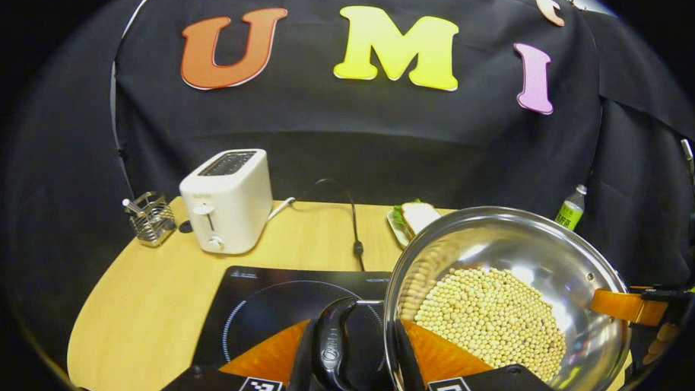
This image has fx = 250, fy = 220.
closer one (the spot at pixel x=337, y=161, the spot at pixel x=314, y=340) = the spot at pixel x=314, y=340
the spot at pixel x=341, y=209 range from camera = 61 centimetres
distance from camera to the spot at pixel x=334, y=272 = 34 centimetres
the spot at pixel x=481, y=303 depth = 18 centimetres
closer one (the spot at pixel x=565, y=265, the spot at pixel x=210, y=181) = the spot at pixel x=565, y=265
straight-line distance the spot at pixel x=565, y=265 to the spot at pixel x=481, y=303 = 12 centimetres
